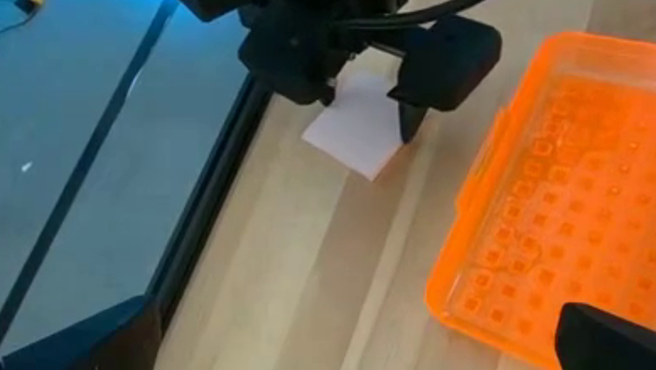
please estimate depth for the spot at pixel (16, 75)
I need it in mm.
Maybe 1961 mm.
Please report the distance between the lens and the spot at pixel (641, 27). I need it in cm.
Maybe 40.3 cm.
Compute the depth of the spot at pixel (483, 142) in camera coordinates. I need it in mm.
About 401 mm.
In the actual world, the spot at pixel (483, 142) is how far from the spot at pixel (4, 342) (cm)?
That's roughly 149.2 cm.
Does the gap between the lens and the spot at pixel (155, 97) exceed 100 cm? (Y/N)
Y.
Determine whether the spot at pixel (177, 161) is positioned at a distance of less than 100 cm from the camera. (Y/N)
N.
